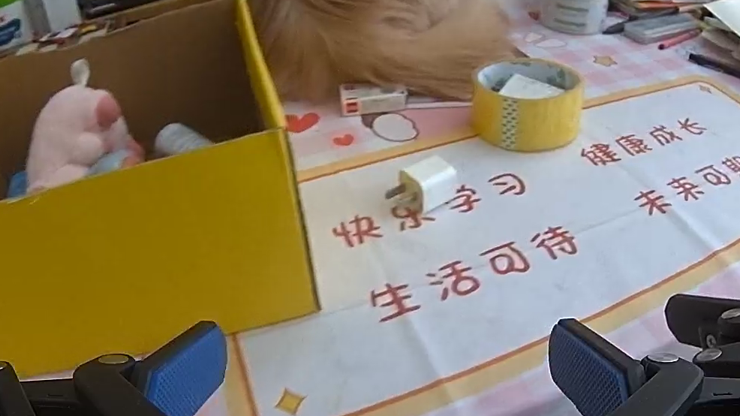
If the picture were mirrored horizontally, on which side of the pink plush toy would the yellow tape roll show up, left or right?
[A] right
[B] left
[B]
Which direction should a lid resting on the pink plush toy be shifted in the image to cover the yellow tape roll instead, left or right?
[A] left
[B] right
[B]
